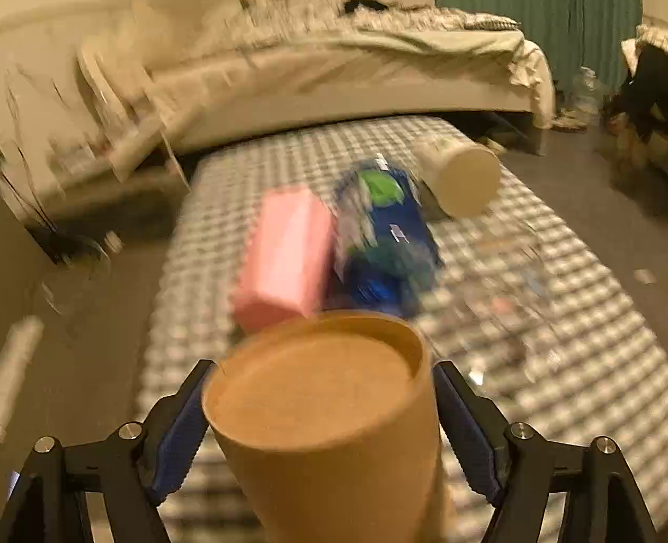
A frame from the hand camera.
What depth does the camera see the brown paper cup seen at [331, 452] at? Measure in inches.
Answer:
around 2.5 inches
The point at [80, 286] closer than the point at [362, 58]?
Answer:
yep
Is the point at [151, 283] more than 14 inches from where the picture was taken?
Answer:
yep
Let me know the depth of the point at [546, 492]. Measure in inches.
Answer:
around 1.8 inches
Checking: how far is the brown paper cup seen at [331, 452] from the point at [80, 286]? Measure in inches.
Answer:
around 32.0 inches
